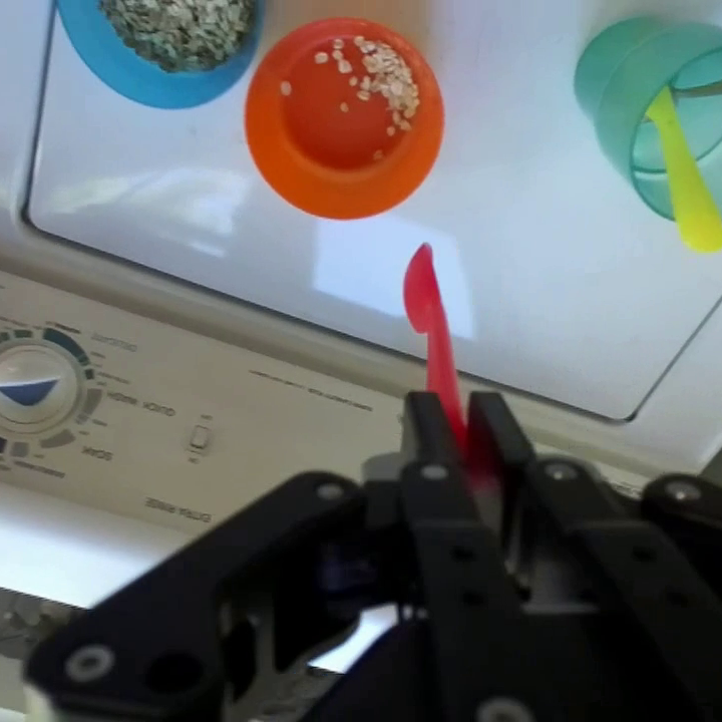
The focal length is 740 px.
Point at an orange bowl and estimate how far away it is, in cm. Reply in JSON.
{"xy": [343, 201], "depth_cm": 48.1}
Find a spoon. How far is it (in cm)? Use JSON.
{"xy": [441, 347], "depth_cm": 18.6}
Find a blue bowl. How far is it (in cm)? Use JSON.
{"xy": [160, 90], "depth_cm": 45.4}
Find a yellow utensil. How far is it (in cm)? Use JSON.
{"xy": [692, 207], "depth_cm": 35.7}
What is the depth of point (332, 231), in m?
0.53
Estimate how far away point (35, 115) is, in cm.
50.0
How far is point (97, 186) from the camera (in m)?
0.52
